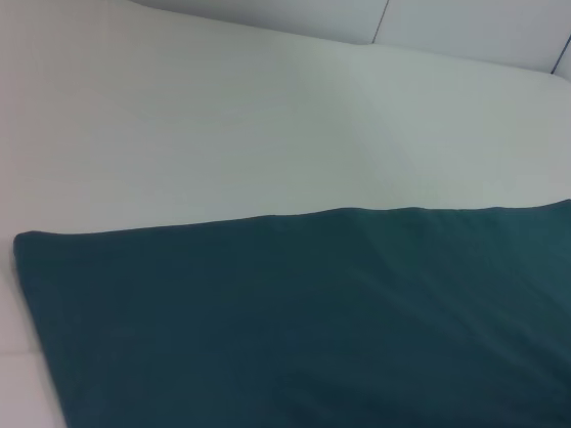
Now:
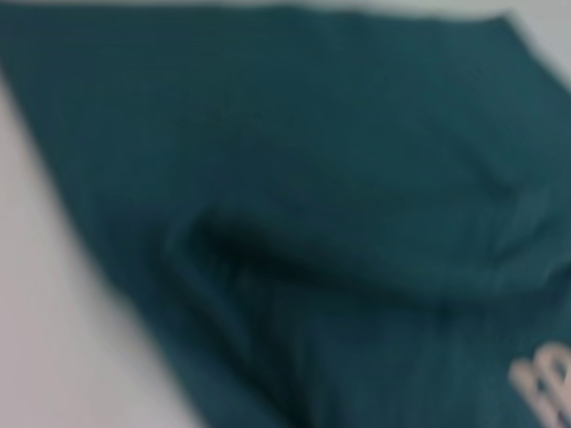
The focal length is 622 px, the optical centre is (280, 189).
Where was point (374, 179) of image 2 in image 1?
[462, 412]
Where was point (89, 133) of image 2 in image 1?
[131, 388]
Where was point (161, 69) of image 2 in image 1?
[209, 300]
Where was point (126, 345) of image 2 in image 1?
out of view
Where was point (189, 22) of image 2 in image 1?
[237, 244]
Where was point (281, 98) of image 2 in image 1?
[342, 319]
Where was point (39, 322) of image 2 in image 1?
out of view
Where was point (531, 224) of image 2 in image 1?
out of view
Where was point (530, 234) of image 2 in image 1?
out of view
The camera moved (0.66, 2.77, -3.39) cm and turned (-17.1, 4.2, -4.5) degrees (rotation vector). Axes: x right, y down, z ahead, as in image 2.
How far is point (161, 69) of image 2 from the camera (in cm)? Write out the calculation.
In image 1: (209, 300)
Lens distortion: small
With the camera's turn undone = (209, 300) rotated by (17.1, -4.2, 4.5) degrees = (161, 105)
Parallax in y = 105 - 69 = 36 px
Pixels from centre = 105 - 189 = -84 px
Depth = (focal length * move down - pixels from centre * move ahead) / parallax = (622 * 2.77 - (-84) * (-3.39)) / 36 = (1722.94 - 284.76) / 36 = 1438.18 / 36 = 39.9 cm
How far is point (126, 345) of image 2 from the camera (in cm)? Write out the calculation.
In image 1: out of view, so can't triangulate
Depth by eye ≈ 27.5 cm
